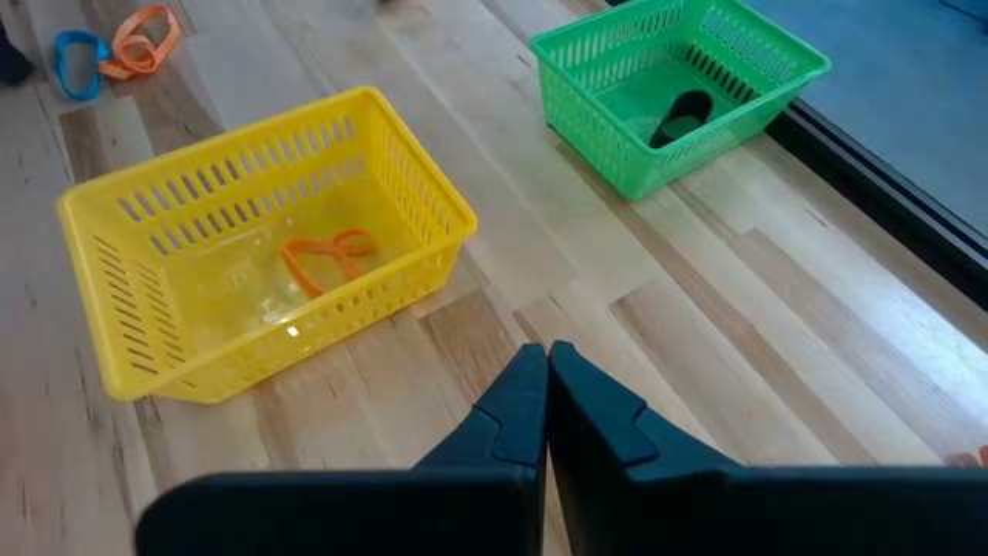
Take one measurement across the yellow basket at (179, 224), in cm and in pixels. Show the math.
Real size ≈ 15.1 cm
Opposite edges: (89, 314), (451, 187)
Size in pixels = √((451 − 89)² + (314 − 187)²) = 384 px
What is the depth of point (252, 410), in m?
0.230
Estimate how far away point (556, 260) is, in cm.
28.4
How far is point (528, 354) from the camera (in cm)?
9.6
